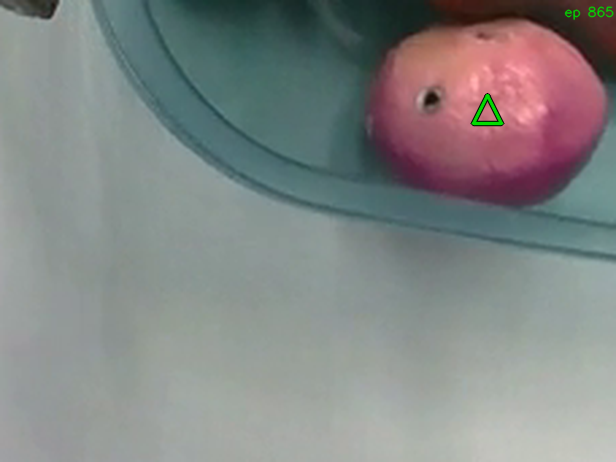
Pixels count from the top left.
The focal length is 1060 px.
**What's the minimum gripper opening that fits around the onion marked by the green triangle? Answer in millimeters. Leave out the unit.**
74

